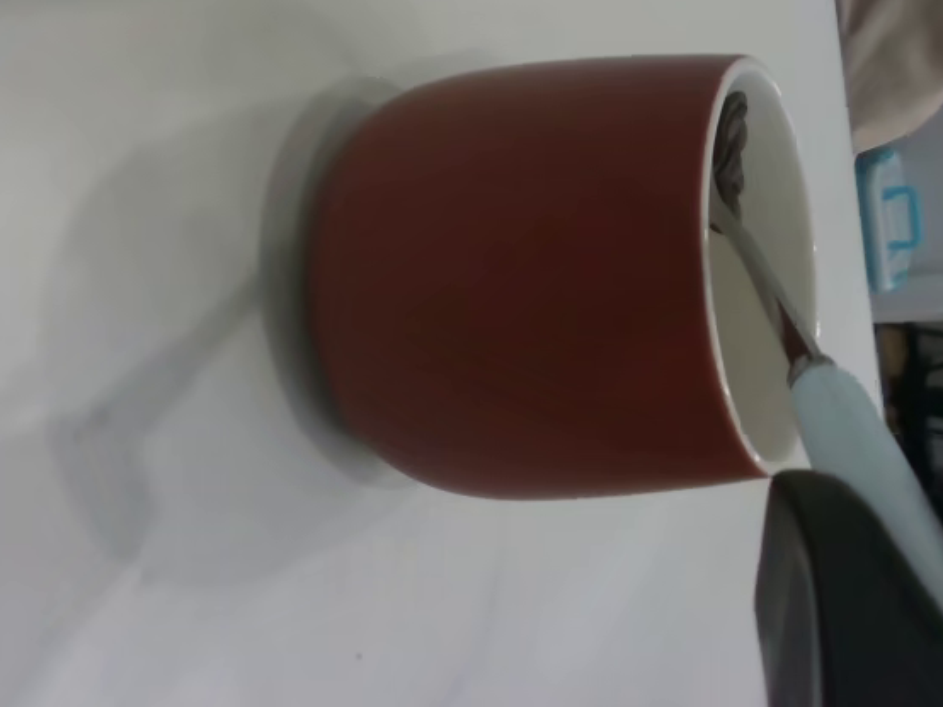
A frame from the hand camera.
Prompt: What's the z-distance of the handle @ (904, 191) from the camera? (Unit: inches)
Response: 55.3 inches

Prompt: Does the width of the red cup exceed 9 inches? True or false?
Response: false

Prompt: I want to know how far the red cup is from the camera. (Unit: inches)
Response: 7.2 inches

